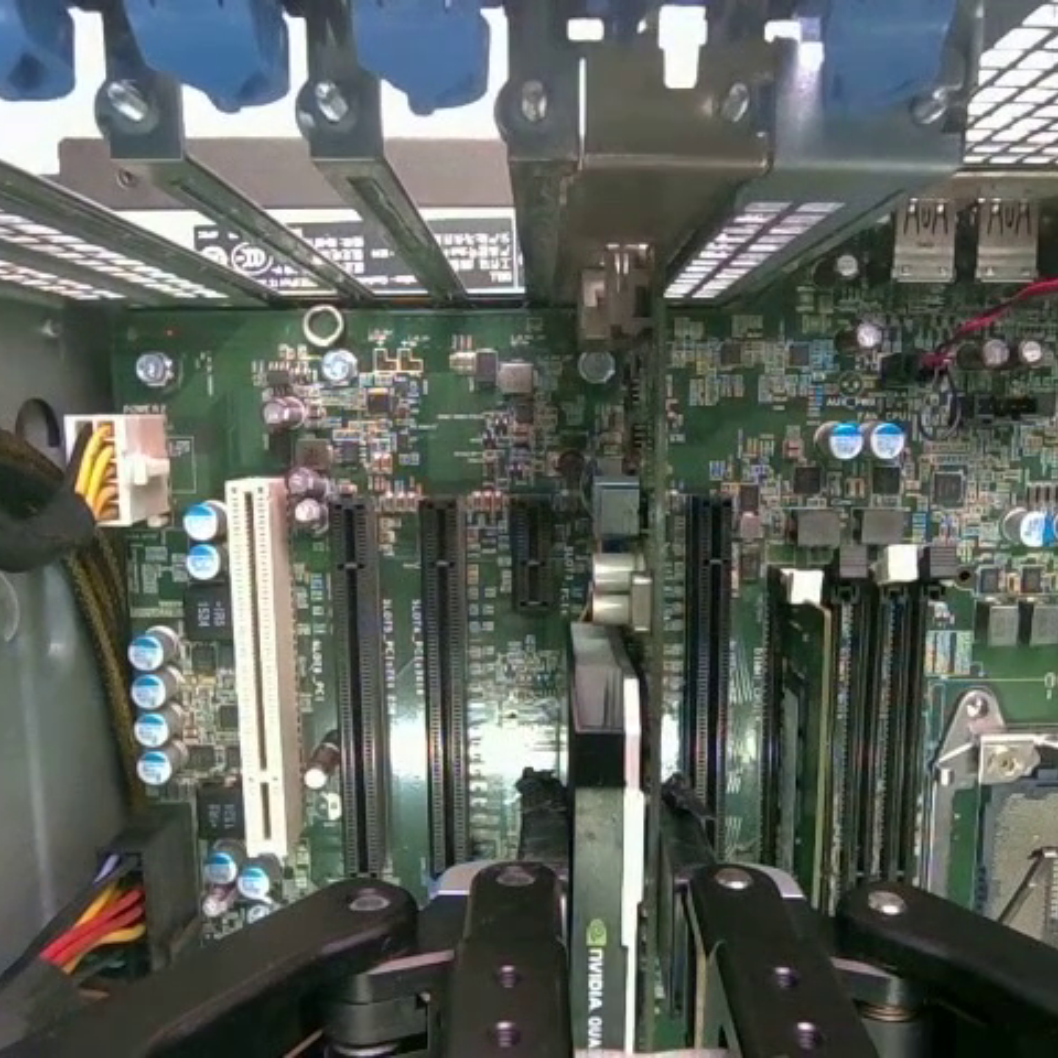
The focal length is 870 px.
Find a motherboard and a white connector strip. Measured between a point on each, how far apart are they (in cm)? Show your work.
Motherboard: at (937, 616), depth ≈ 20.8 cm
White connector strip: at (256, 530), depth ≈ 18.9 cm
Difference across the image ≈ 15.8 cm
Depth difference = 20.8 - 18.9 = 1.9 cm
Distance = √(difference across the image² + depth difference²) = √(15.8² + 1.9²) = 15.9 cm
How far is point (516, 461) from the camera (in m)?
0.20
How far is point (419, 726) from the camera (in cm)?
20.7
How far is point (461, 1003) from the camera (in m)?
0.08
